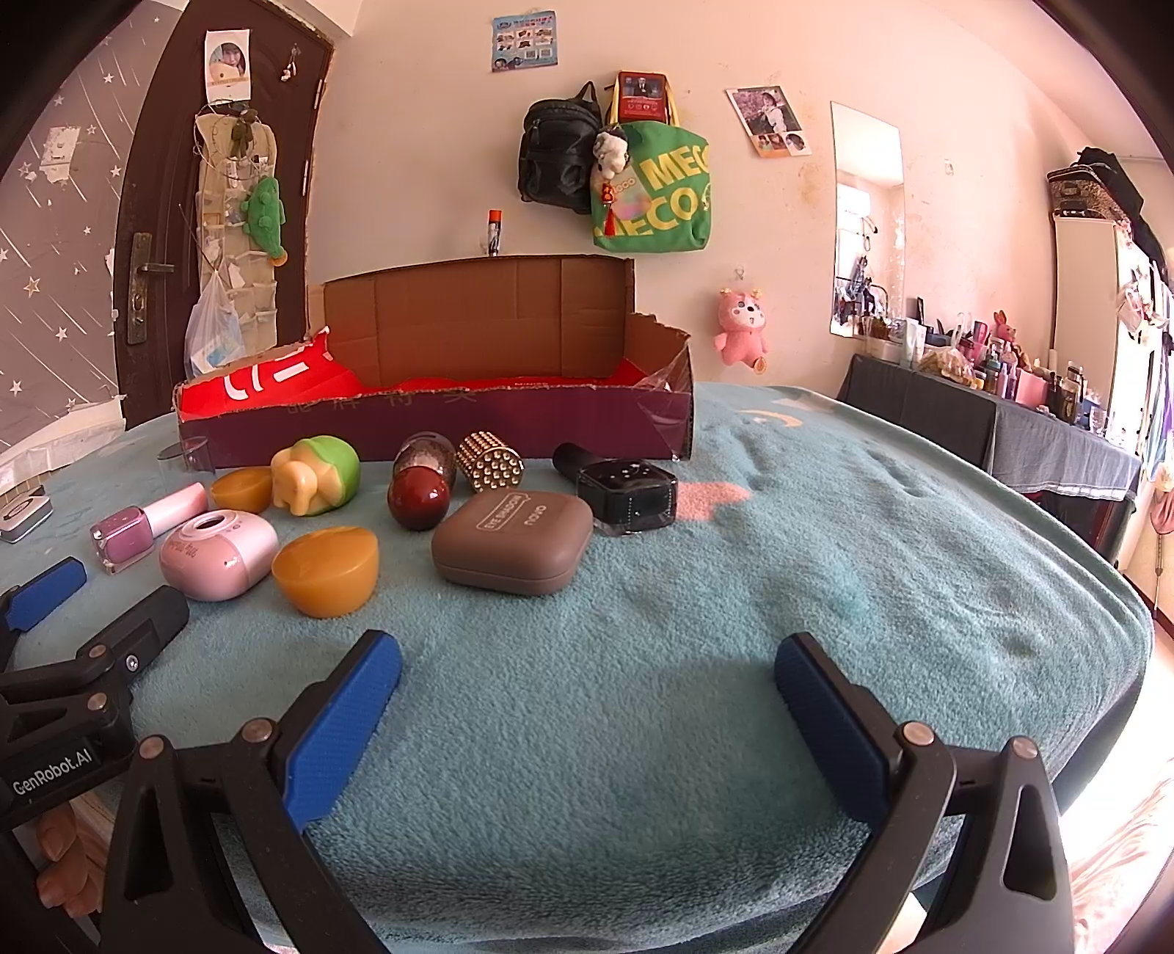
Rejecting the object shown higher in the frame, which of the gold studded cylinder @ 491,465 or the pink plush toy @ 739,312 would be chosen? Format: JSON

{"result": "the gold studded cylinder"}

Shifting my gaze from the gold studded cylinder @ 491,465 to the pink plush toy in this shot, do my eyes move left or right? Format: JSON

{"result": "right"}

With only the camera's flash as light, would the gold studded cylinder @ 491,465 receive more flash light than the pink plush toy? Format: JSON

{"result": "yes"}

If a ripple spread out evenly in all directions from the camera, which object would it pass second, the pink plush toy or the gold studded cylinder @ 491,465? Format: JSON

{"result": "the pink plush toy"}

